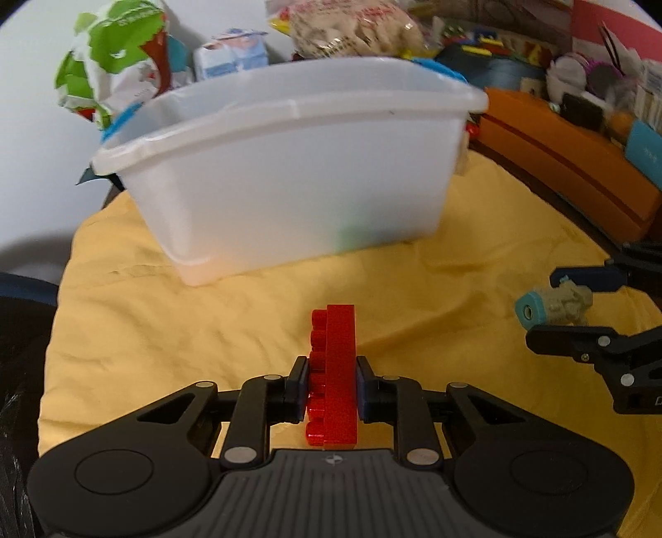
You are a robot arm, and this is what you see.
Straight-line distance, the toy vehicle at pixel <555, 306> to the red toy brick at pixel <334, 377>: 12 centimetres.
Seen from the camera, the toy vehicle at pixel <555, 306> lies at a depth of 13 centimetres.
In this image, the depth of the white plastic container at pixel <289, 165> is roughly 18 centimetres.
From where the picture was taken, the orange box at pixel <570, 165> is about 29 centimetres away.
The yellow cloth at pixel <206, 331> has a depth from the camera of 21 centimetres.
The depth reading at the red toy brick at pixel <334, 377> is 13 centimetres.
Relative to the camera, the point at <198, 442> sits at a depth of 7 centimetres.
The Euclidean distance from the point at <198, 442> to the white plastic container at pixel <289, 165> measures 16 centimetres.
